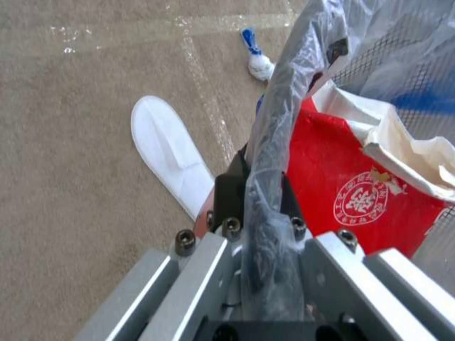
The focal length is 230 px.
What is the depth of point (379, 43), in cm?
15.2
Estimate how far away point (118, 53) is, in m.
0.47
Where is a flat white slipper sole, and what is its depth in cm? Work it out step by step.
Pixel: (168, 152)
Endpoints: (151, 170), (192, 141)
Apparent size = sqrt((192 - 151)^2 + (170 - 141)^2) = 50 px
Actual size: about 10.5 cm
Distance = focal length * actual size / apparent size = 230 * 10.5 / 50 = 48.3 cm
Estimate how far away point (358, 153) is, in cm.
14.9
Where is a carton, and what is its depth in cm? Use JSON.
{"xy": [350, 190], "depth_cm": 15.4}
